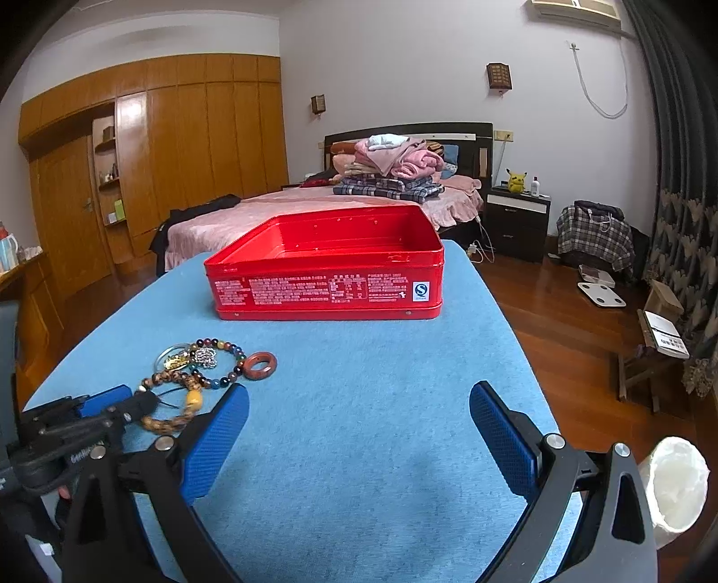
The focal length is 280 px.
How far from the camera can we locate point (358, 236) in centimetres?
44.8

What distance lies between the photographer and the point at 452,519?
0.327 feet

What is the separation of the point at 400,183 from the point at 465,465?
139.4 centimetres

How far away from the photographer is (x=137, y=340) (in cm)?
25.4

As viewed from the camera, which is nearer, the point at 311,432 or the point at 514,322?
the point at 311,432

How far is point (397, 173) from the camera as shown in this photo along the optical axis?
1.284 metres

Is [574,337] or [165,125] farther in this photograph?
[165,125]

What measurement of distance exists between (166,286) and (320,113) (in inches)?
129.56

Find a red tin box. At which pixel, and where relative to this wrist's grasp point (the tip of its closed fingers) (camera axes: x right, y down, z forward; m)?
(326, 274), offset (-0.030, -0.065, 0.114)

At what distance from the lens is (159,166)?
213.9cm

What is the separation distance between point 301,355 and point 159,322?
0.719 feet

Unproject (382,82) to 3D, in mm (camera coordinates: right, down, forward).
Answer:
(237, -2257, 2094)

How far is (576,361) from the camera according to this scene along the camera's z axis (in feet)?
2.717

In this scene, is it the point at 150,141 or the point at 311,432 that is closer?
the point at 311,432

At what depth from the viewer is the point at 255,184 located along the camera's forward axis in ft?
10.547

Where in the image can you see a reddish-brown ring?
[261, 364]

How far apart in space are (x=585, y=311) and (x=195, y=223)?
2.188 metres

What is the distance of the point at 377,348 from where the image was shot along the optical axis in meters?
0.226

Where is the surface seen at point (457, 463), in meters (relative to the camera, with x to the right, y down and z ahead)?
(0.054, 0.087, 0.129)

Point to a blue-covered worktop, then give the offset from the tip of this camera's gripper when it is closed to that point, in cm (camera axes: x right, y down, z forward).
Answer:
[359,404], offset (-0.1, 2.9, 4.6)
